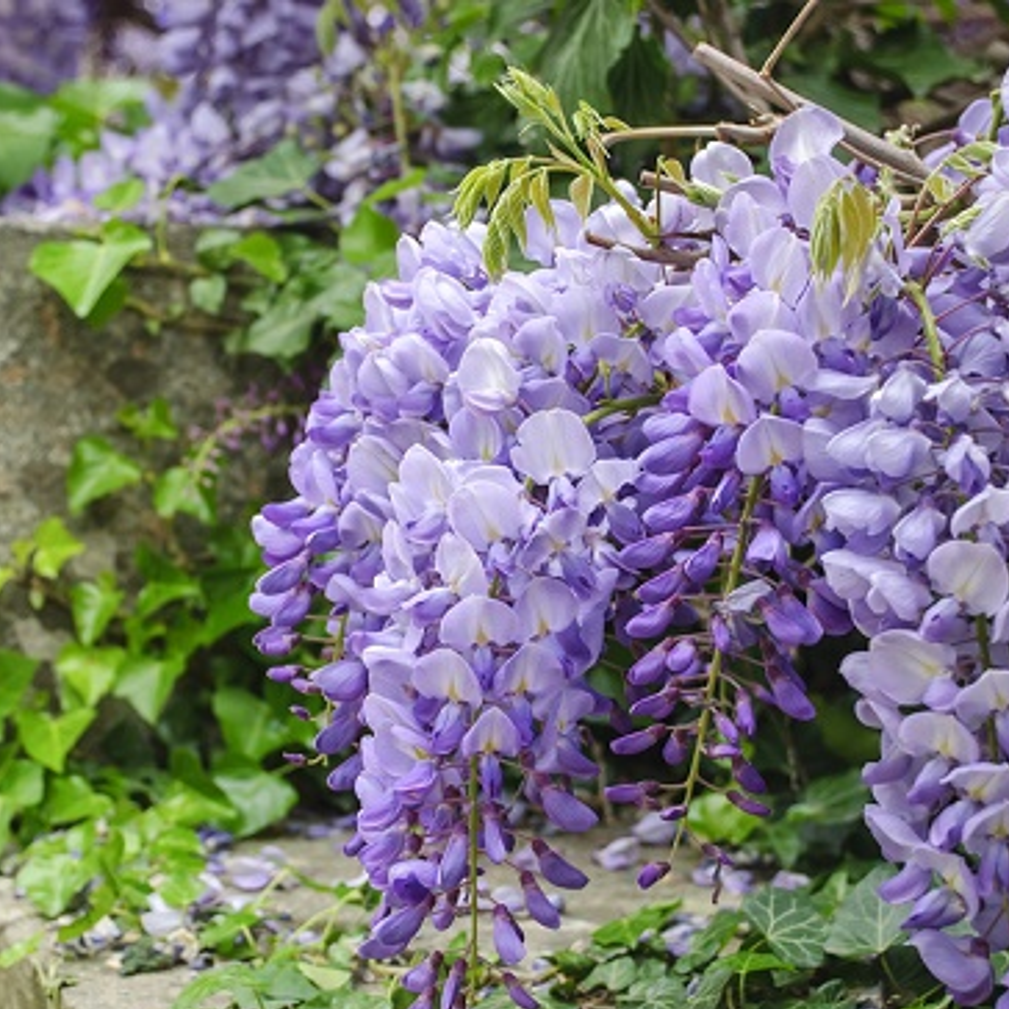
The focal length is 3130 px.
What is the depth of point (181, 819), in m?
2.135
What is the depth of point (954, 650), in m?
1.380
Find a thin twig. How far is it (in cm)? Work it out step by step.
Position in the image: (796, 101)
Opposite edges: (694, 51), (929, 176)
Size in the image = √((929 - 694)² + (176 - 51)²) = 266 px
Actual size ≈ 13.3 cm
Depth = focal length × actual size / size in the image = 3130 × 13.3 / 266 = 156.5 cm
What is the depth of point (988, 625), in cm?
138.0
